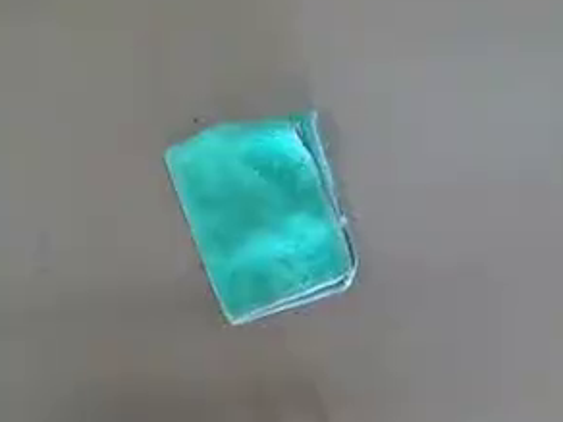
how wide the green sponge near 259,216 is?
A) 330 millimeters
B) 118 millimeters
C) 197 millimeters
B) 118 millimeters
